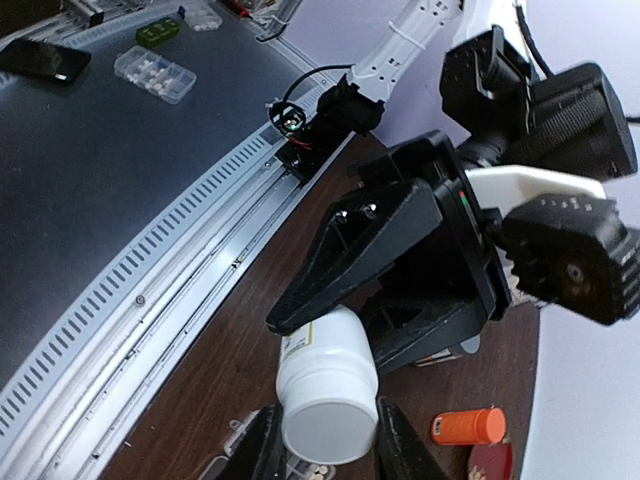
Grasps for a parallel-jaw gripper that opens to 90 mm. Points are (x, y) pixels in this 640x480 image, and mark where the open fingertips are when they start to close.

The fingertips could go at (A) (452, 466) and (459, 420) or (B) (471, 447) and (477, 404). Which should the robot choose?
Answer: B

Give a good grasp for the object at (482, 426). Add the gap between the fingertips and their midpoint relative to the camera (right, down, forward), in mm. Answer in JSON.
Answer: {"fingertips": [[479, 403], [479, 450]], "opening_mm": 73, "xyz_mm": [225, 276, 405]}

